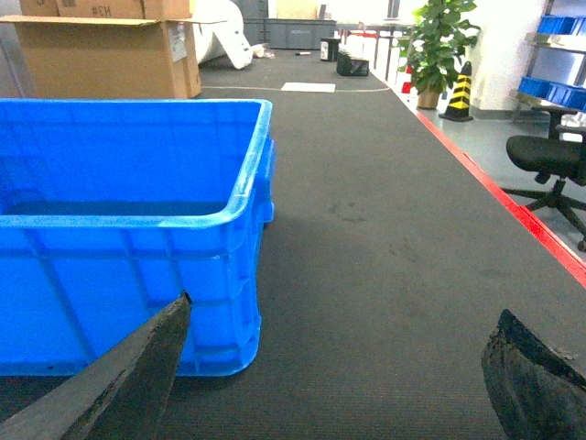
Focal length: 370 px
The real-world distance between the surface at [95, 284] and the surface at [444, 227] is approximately 18.7in.
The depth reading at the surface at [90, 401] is 2.6in.
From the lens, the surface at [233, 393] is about 12.6in away.
